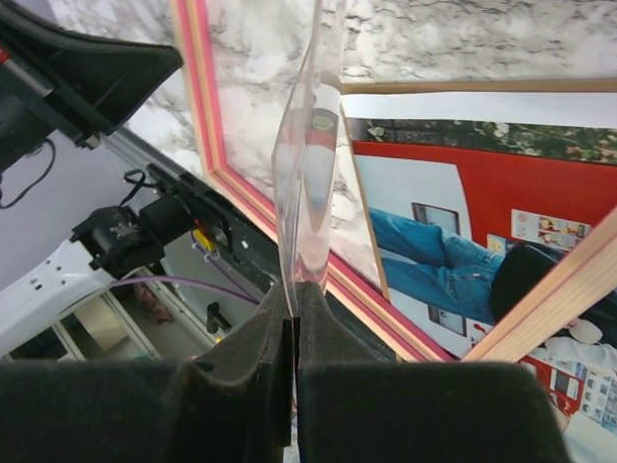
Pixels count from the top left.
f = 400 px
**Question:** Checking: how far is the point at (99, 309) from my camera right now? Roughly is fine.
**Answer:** 2.64 m

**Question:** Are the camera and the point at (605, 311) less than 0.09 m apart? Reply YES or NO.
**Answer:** NO

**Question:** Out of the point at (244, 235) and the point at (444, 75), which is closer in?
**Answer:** The point at (444, 75)

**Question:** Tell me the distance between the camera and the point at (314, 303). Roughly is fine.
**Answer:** 0.11 m

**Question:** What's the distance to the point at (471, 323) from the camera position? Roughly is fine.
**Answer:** 0.27 m

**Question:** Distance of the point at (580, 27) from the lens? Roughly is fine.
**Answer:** 0.14 m

